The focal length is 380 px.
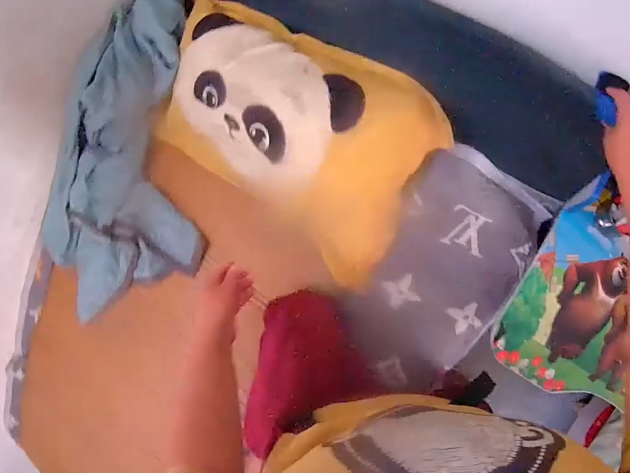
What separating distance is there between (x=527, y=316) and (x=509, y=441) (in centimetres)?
49.0

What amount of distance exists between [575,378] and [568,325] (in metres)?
0.120

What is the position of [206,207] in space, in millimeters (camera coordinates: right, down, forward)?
(-267, -68, 895)

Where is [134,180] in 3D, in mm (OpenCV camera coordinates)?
(-493, -144, 925)

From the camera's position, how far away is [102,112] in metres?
0.877

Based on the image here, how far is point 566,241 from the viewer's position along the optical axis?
0.634 metres

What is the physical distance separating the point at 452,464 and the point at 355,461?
74mm

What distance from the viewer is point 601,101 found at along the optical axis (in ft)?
1.269

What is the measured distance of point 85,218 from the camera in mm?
989

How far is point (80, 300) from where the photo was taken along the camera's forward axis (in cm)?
104.6

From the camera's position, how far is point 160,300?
96.3 centimetres

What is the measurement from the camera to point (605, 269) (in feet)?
1.982

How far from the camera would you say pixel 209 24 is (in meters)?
0.756

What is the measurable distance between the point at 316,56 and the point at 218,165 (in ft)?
1.079

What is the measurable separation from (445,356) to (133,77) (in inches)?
40.37

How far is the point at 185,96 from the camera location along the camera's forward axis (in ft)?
2.673

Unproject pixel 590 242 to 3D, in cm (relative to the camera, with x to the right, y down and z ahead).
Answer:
(55.5, 1.8, 61.6)
